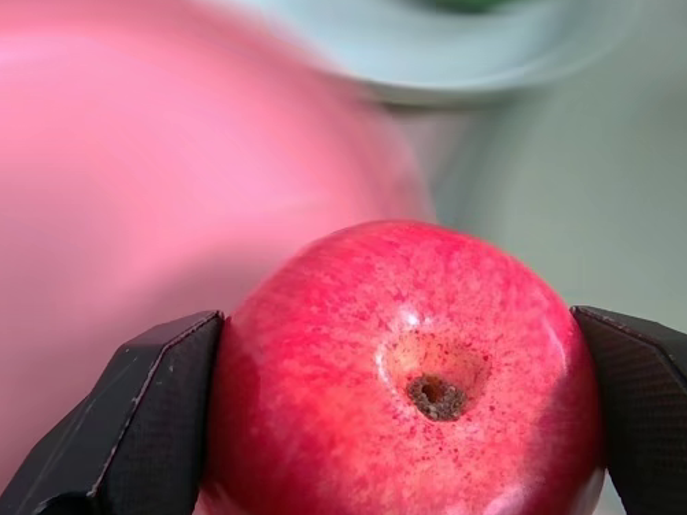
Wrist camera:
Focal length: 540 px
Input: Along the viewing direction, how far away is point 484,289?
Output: 9.2 cm
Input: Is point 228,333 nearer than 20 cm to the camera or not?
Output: yes
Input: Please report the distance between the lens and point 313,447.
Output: 7.4 cm
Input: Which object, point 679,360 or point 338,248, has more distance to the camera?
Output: point 338,248
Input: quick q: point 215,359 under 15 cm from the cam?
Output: yes
